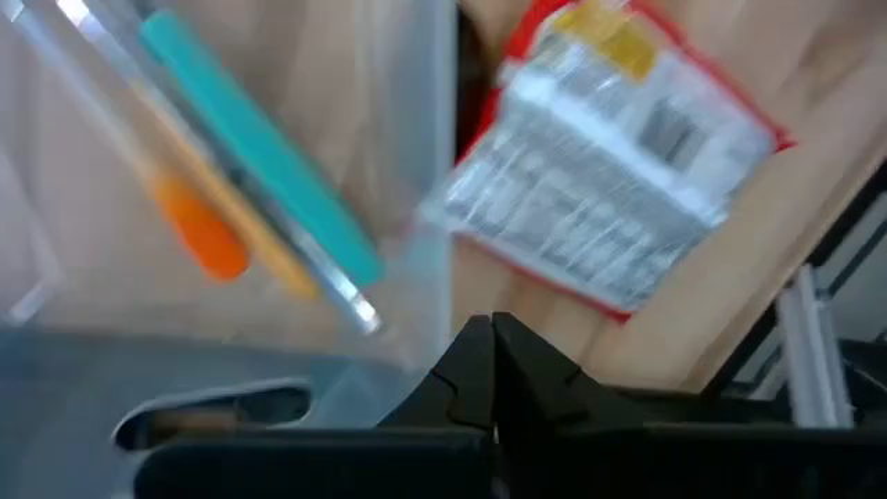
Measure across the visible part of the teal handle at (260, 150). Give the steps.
Physical size ~ 1.6 cm
Edge pixels: (243, 167), (281, 132)
Size in the image = sqrt((281 - 243)**2 + (167 - 132)**2) = 52 px
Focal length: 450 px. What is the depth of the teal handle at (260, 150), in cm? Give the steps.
Distance from the camera = focal length * physical size / size in the image = 450 * 1.6 / 52 = 13.8 cm
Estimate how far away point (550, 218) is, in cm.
16.9
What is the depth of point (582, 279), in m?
0.19
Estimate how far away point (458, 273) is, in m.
0.21
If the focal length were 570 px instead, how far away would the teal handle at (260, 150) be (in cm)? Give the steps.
Distance from the camera = focal length * physical size / size in the image = 570 * 1.6 / 52 = 17.5 cm
